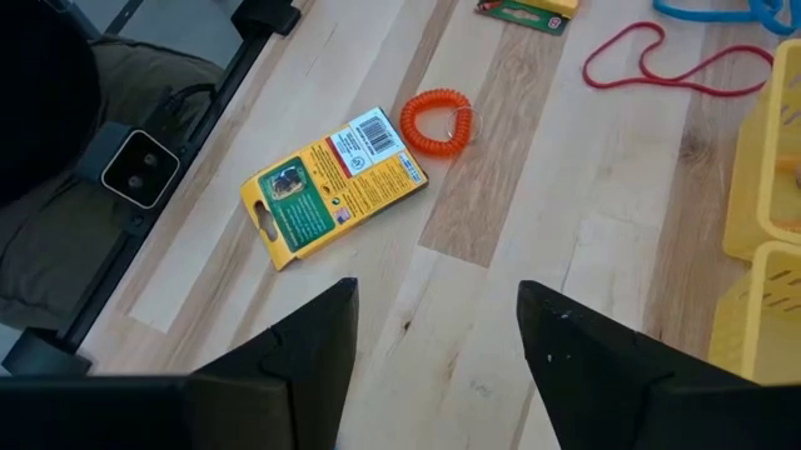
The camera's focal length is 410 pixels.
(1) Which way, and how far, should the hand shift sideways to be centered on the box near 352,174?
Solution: 4.3 cm to the left.
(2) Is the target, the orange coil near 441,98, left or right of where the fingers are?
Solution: Right.
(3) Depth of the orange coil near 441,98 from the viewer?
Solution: Roughly 28.9 cm.
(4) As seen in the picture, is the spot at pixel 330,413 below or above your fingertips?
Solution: Below.
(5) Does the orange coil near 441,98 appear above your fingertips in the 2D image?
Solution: Yes.
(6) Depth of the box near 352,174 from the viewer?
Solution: Roughly 26.9 cm.
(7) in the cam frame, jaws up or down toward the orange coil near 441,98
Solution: Up.
